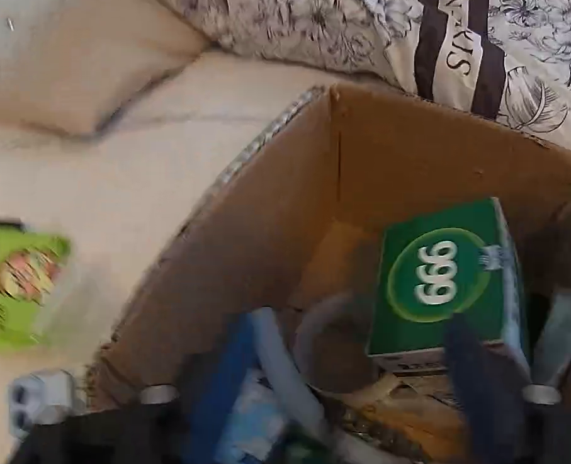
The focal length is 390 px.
- Work out whether point (x=388, y=148) or point (x=503, y=243) is the more distant one.
- point (x=388, y=148)
- Which lies at a shorter distance from the camera: point (x=213, y=145) or point (x=170, y=293)?
- point (x=170, y=293)
- Looking at this photo, what's the depth of point (x=65, y=89)?
- 0.520 meters
- Let me know the depth of point (x=323, y=49).
- 0.530 meters
- Work out how far point (x=112, y=149) is from the camera's viewpoint.
- 0.508 meters
